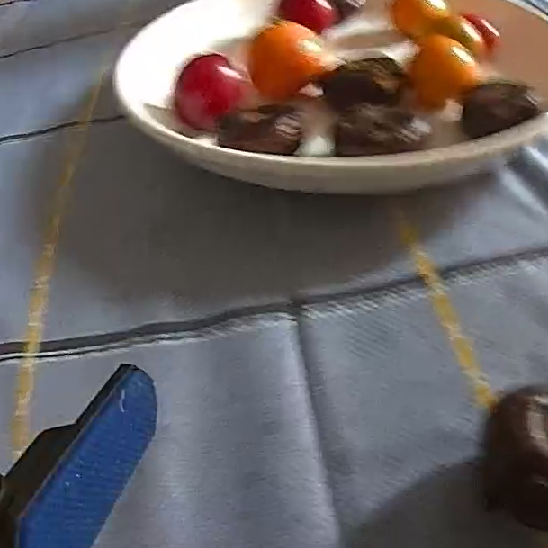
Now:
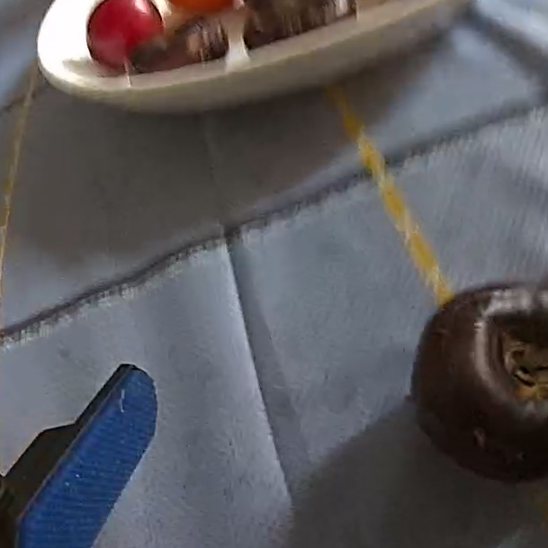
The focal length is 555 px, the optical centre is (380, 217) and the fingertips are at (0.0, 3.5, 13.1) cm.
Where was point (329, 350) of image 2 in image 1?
[384, 422]
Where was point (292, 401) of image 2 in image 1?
[349, 460]
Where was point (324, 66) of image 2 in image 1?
[394, 178]
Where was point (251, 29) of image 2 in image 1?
[340, 134]
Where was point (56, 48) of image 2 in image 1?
[136, 89]
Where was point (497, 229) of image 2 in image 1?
[528, 345]
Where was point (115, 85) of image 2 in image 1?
[195, 142]
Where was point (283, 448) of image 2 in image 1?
[338, 499]
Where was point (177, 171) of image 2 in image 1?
[244, 238]
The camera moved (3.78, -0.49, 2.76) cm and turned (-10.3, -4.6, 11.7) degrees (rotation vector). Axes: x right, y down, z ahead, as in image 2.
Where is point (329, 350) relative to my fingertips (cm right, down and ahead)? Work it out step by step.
Match in image 1: (384, 422)
Lens distortion: small
Corrected for the turn = (384, 422) rotated by (10.3, 4.6, -11.7) degrees = (457, 307)
Shift in x = 457 − 329 = 128 px
Pixels from centre = 457 − 380 = 77 px
Depth = (focal length × move right − pixels from centre × move ahead) / shift = (555 × 3.78 − 77 × 2.76) / 128 = (2097.9 − 212.52) / 128 = 1885.38 / 128 = 14.7 cm
Right of the camera = (x − centre x) × depth / focal length = (329 − 380) × 14.7 / 555 = -1.4 cm
Down from the camera = (y − centre y) × depth / focal length = (350 − 217) × 14.7 / 555 = 3.5 cm
From the fingertips = (right, down, depth) − fingertips = (-1.4, 3.5, 14.7) − (0.0, 3.5, 13.1) = (-1.4, 0.0, 1.6) cm
Between the fingers? no
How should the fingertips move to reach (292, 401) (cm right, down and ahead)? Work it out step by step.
Match in image 1: (349, 460)
Lens distortion: significant, but it mostly cancels in the depth
Corrected for the turn = (349, 460) rotated by (10.3, 4.6, -11.7) degrees = (431, 346)
Shift in x = 431 − 292 = 139 px
Pixels from centre = 431 − 380 = 51 px
Depth = (focal length × move right − pixels from centre × move ahead) / shift = (555 × 3.78 − 51 × 2.76) / 139 = (2097.9 − 140.76) / 139 = 1957.14 / 139 = 14.1 cm
Right of the camera ≈ -2.3 cm
Down from the camera ≈ 4.9 cm
From the fingertips = (right, down, depth) − fingertips = (-2.3, 4.9, 14.1) − (0.0, 3.5, 13.1) = (-2.3, 1.4, 1.0) cm
Between the fingers? maybe
